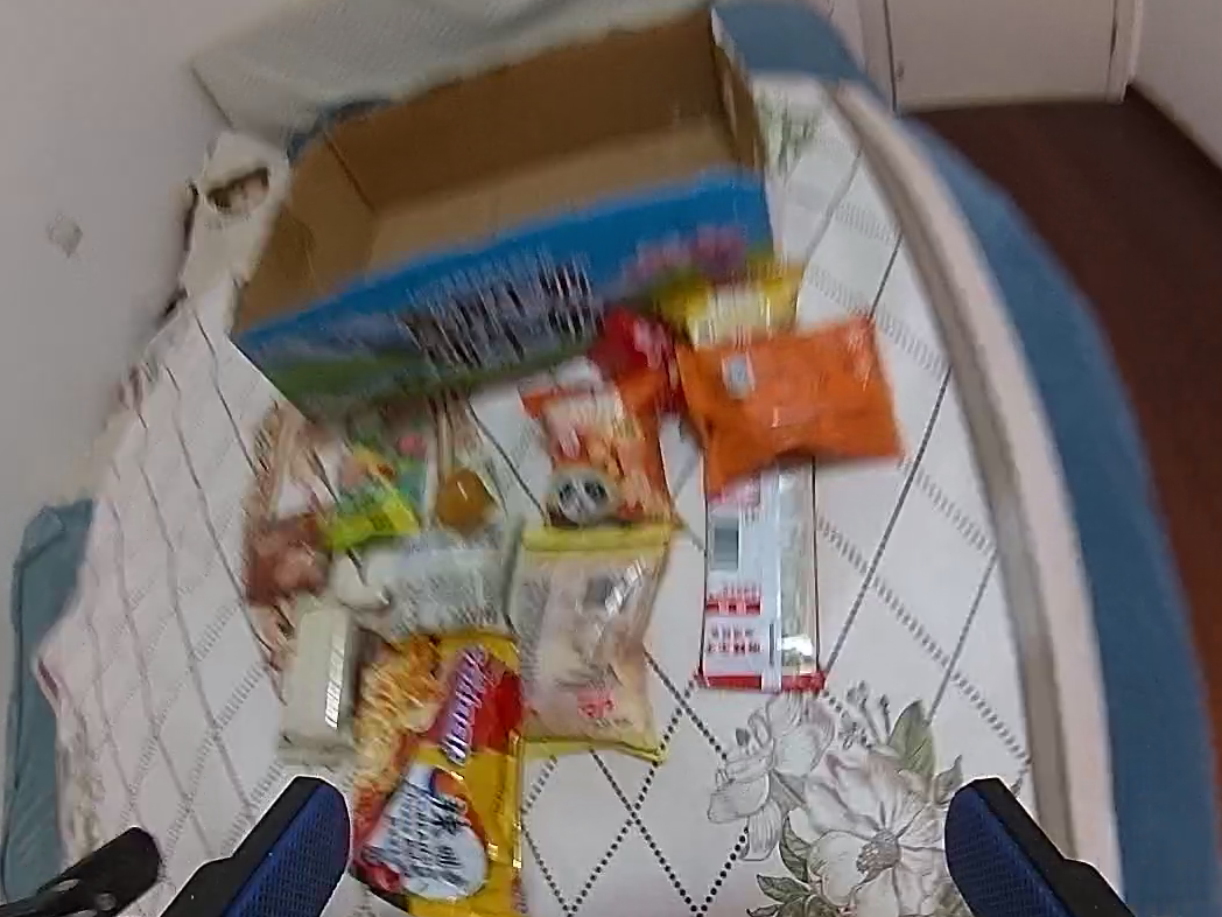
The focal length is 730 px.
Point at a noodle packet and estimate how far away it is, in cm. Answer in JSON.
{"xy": [583, 592], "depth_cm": 29.1}
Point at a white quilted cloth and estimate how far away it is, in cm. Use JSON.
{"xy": [758, 882], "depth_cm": 24.3}
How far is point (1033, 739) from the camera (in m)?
0.233
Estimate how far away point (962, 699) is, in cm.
24.4
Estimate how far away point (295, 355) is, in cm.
34.5
